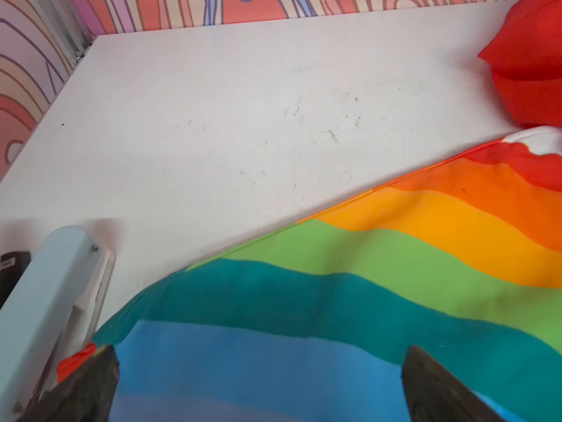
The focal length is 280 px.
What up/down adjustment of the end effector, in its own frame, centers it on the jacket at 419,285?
Down by 22 millimetres
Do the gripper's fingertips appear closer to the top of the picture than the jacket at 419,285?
No
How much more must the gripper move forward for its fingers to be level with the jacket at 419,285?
58 millimetres
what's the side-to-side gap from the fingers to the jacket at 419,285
Right by 92 millimetres
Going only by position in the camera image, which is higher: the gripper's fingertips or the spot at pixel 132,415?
The gripper's fingertips
